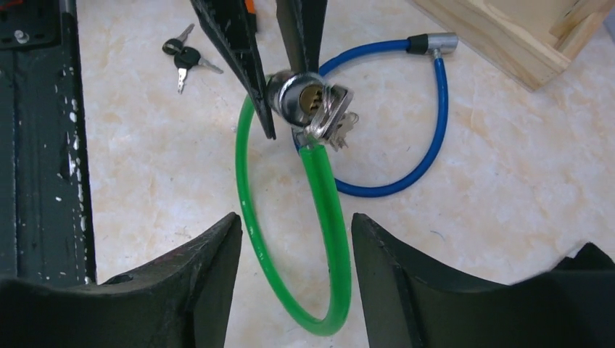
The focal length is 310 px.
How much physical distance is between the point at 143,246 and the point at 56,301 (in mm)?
324

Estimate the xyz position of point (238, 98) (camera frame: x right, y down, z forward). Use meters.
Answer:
(-0.083, -0.094, 0.376)

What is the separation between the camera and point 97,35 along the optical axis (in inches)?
15.19

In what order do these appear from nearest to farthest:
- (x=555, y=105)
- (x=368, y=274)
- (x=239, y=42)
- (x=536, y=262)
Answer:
(x=368, y=274) → (x=239, y=42) → (x=536, y=262) → (x=555, y=105)

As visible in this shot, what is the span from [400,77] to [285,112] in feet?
1.072

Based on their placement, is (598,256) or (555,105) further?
(555,105)

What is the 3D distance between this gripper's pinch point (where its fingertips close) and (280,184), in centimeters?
20.6

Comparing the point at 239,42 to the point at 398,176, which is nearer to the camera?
the point at 239,42

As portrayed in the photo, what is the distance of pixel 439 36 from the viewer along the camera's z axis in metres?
0.390

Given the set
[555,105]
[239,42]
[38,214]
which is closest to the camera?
[239,42]

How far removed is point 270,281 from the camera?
0.305m

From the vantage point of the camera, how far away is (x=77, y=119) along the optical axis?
14.06 inches

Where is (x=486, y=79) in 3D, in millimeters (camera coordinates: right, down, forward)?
(233, -127, 406)

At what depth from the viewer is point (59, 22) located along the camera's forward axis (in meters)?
0.381

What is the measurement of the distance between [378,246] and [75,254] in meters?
0.345

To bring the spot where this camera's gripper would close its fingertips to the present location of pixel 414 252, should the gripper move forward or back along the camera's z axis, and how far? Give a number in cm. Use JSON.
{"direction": "back", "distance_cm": 5.3}

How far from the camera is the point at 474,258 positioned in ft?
1.133

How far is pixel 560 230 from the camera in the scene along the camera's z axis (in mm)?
360

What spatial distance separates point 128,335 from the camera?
5.4cm

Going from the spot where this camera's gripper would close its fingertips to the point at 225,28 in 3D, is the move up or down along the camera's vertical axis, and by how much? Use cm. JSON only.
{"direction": "up", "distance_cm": 8.1}

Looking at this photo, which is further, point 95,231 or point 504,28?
point 504,28

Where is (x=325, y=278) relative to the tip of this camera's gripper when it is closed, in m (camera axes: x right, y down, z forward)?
(0.023, 0.087, 0.181)

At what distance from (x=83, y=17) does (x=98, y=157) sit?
193 mm

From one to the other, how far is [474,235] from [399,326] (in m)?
0.320

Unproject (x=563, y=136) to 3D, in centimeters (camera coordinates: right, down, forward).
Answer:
(32.4, -5.0, 39.3)

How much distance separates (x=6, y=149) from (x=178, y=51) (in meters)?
0.212

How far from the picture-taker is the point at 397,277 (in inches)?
3.14
